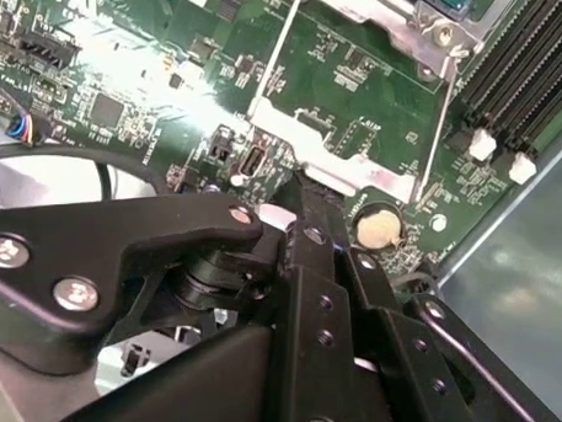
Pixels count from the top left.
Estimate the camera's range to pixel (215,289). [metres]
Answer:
0.110 metres
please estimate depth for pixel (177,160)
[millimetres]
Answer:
202 millimetres
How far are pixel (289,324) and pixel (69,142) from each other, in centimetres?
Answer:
15.2 centimetres
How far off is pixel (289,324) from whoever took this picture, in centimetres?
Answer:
8.2 centimetres
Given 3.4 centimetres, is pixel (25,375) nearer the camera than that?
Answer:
No
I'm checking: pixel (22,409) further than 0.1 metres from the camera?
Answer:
No
